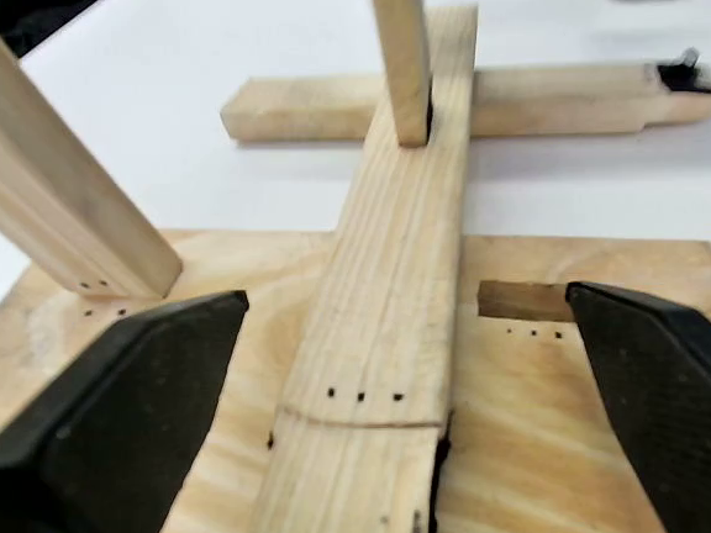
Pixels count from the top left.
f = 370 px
* **depth reading for the board @ (393,301):** 9.3 cm
* **camera-to-pixel (667,323) distance:** 6.0 cm
* **pixel (187,338) compared to pixel (640,100), nearer:** Pixel (187,338)
* **nearer of pixel (30,327) and pixel (45,158):** Pixel (45,158)
* **Euclidean pixel (187,338)–the board @ (393,301):** 4.6 cm
* **lens-to-pixel (184,346) distance:** 7.4 cm
* **lens-to-pixel (673,348) distance:** 5.7 cm
